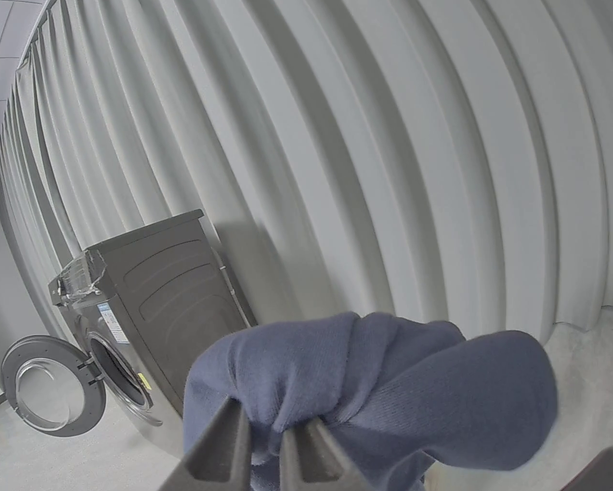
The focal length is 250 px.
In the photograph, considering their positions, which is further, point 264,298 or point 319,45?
point 264,298

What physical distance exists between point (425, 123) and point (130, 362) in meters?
1.05

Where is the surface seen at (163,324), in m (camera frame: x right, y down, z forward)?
(-0.365, 0.206, 0.558)

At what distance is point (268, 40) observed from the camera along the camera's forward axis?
650 mm

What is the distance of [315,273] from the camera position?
0.95 meters

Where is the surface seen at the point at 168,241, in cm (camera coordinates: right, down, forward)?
(-39.0, -1.3, 64.3)

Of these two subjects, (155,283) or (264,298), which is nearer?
(155,283)

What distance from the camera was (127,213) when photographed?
110.8 cm

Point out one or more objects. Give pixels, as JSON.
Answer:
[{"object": "blue garment", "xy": [375, 385]}]

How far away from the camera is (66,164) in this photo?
1.12 meters

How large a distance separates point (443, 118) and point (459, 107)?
0.242 feet

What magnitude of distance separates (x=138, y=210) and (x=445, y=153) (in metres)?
1.35

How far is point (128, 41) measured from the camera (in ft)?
2.65

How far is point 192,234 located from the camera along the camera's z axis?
739 millimetres

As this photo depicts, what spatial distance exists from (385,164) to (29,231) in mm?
2779

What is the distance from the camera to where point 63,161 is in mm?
1139

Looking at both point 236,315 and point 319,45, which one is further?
point 236,315

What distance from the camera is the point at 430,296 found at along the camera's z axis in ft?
2.64
